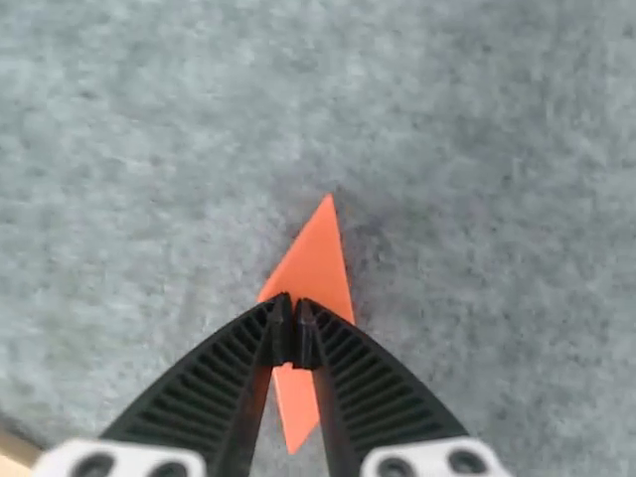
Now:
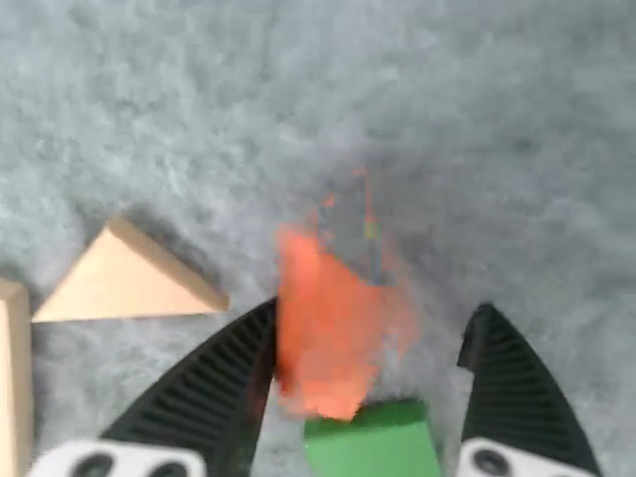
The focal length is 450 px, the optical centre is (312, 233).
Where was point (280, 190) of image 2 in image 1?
[85, 354]
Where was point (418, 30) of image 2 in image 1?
[155, 212]
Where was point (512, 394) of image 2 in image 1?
on the gripper
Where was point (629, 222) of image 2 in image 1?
[375, 312]
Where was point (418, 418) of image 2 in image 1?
out of view
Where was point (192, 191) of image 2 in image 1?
[14, 372]
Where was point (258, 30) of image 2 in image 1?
[37, 238]
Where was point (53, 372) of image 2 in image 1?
out of view
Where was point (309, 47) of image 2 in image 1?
[78, 241]
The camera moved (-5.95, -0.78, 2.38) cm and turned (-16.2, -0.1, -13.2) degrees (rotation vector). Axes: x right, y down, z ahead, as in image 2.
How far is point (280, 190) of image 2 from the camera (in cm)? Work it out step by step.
Match in image 1: (85, 354)
Lens distortion: small
Corrected for the turn = (85, 354) rotated by (16.2, 0.1, 13.2) degrees = (83, 172)
Disparity in x = 83 − 280 = -197 px
Pixels from centre = 83 − 312 = -229 px
Depth = (focal length × move right − pixels from centre × move ahead) / disparity = (450 × (-5.95) − (-229) × 2.38) / (-197) = (-2677.5 − (-545.02)) / (-197) = -2132.48 / (-197) = 10.8 cm
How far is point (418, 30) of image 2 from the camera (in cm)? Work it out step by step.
Match in image 1: (155, 212)
Lens distortion: small
Corrected for the turn = (155, 212) rotated by (16.2, 0.1, 13.2) degrees = (170, 42)
Disparity in x = 170 − 418 = -248 px
Pixels from centre = 170 − 312 = -142 px
Depth = (focal length × move right − pixels from centre × move ahead) / disparity = (450 × (-5.95) − (-142) × 2.38) / (-248) = (-2677.5 − (-337.96)) / (-248) = -2339.54 / (-248) = 9.4 cm
